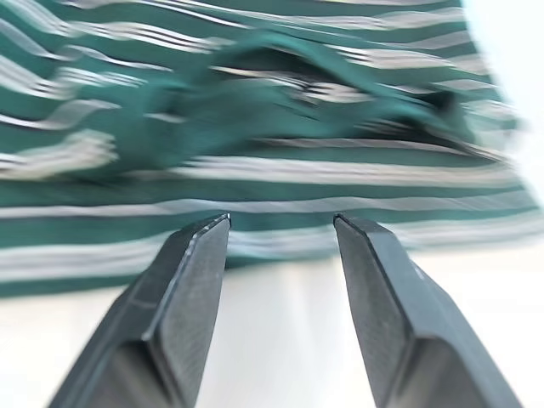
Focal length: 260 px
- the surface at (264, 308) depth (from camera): 10.9 cm.
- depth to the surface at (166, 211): 11.3 cm.
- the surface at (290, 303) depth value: 11.1 cm.
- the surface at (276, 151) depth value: 12.4 cm.
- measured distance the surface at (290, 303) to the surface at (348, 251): 4.4 cm.
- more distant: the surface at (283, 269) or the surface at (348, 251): The surface at (283, 269).
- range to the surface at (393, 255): 6.4 cm.
